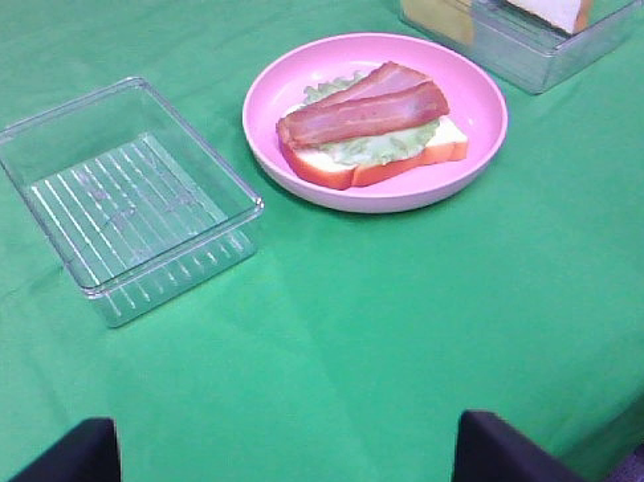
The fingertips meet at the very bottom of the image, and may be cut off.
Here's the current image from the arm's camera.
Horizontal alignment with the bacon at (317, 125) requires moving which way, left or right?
Right.
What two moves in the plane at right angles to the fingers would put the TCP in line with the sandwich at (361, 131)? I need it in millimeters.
Right by 66 millimetres, up by 6 millimetres.
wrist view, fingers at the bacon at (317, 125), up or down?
Up.
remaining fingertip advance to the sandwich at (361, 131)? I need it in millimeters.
Approximately 419 millimetres.
